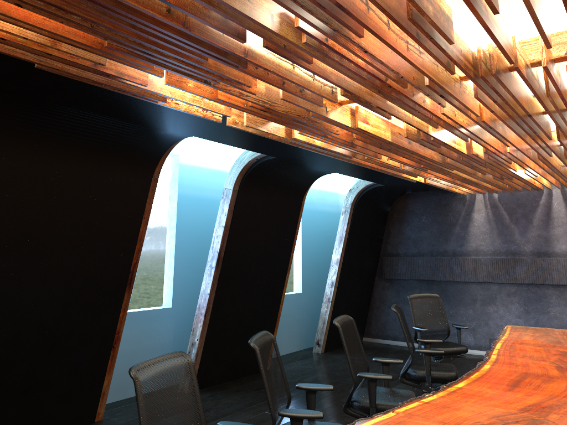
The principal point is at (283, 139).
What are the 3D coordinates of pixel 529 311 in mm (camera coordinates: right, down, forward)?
(4327, 3025, 8557)

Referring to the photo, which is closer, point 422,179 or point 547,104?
point 547,104

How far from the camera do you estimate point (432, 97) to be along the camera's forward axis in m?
3.50

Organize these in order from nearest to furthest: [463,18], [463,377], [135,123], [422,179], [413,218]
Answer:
[463,18] < [463,377] < [135,123] < [422,179] < [413,218]

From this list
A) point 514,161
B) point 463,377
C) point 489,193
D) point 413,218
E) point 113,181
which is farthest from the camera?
point 413,218

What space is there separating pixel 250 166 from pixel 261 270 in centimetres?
172

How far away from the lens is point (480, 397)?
137 inches

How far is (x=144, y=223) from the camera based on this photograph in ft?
18.1

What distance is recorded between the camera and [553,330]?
646 cm

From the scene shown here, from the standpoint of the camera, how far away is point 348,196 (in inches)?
364

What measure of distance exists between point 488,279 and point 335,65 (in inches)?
301

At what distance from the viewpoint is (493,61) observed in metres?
3.04

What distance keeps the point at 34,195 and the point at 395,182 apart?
597 centimetres

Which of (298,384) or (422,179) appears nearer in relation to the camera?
(298,384)

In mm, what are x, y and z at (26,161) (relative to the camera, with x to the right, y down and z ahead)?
(-2320, 195, 4381)

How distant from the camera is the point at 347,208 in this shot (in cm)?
921

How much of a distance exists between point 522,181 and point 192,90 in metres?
6.16

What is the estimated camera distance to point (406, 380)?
17.7 feet

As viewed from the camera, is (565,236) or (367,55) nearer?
(367,55)

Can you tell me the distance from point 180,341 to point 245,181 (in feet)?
8.38

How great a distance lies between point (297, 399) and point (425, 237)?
4799 millimetres

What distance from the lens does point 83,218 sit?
4895 mm

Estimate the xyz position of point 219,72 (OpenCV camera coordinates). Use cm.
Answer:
(-40, -42, 302)
